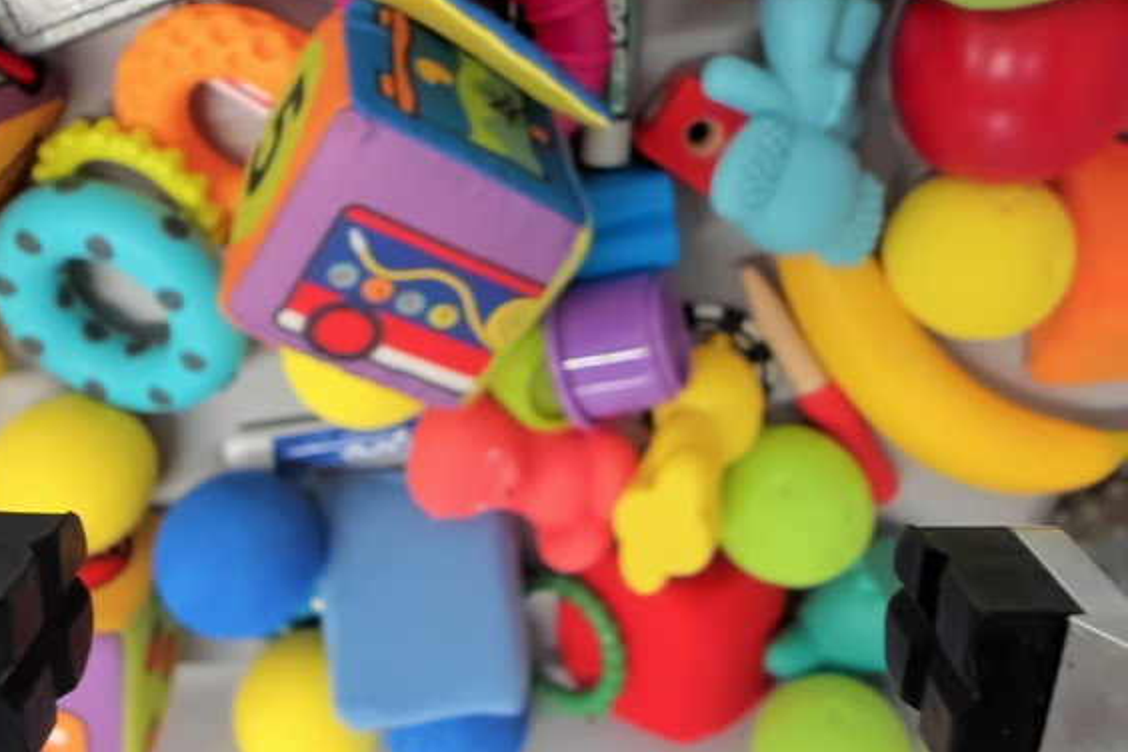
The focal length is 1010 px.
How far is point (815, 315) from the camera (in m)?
0.38
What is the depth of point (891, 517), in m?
0.44
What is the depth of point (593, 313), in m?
0.35
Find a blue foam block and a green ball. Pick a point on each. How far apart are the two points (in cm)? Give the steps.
Blue foam block: pixel (423, 595), depth: about 39.3 cm
Green ball: pixel (797, 495), depth: about 37.2 cm
Offset across the image: about 14.5 cm
Depth offset = 39.3 - 37.2 = 2.1 cm
Total distance = sqrt(offset across the image^2 + depth offset^2) = sqrt(14.5^2 + 2.1^2) = 14.7 cm
